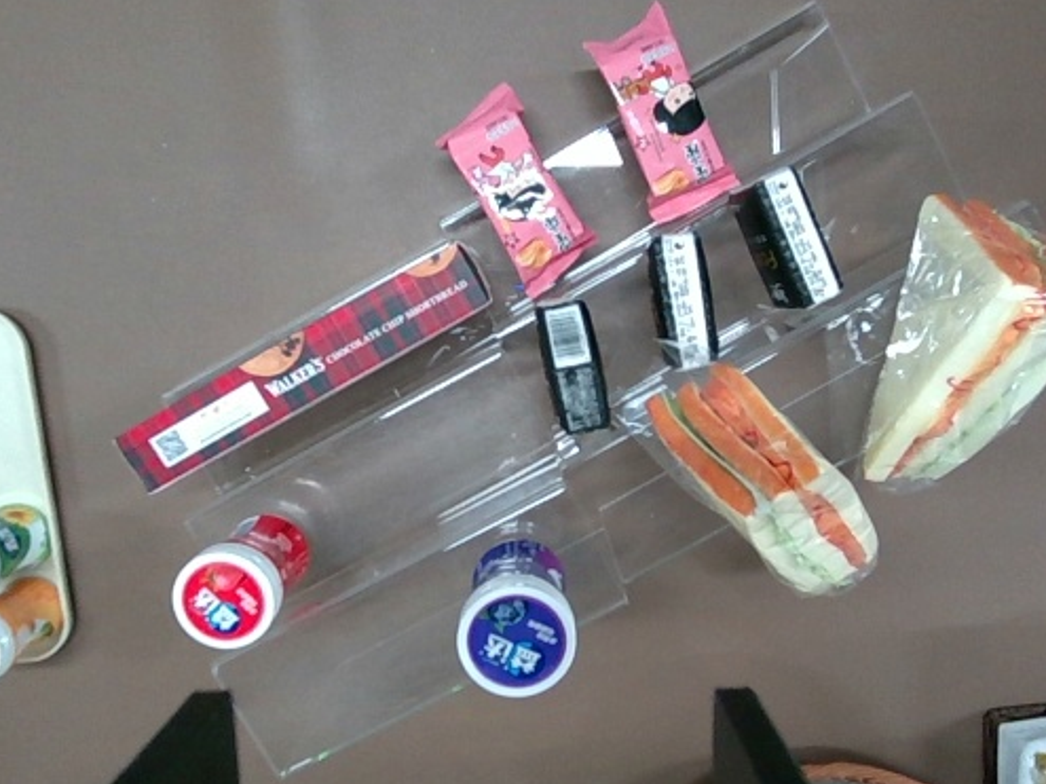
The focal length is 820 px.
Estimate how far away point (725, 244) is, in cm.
56.6
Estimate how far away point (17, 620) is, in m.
0.55
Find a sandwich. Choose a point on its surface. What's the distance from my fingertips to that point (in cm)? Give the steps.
Where the fingertips would meet: at (482, 697), depth ≈ 15.5 cm
Sandwich: at (996, 309), depth ≈ 33.4 cm
Forward = object depth − fingertip depth = 33.4 − 15.5 = 17.9 cm
Right of the fingertips ≈ 20.1 cm
Down from the fingertips ≈ -9.8 cm
Distance = √(forward² + right² + down²) = √(17.9² + 20.1² + (-9.8)²) = 28.6 cm
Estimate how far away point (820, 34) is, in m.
0.55
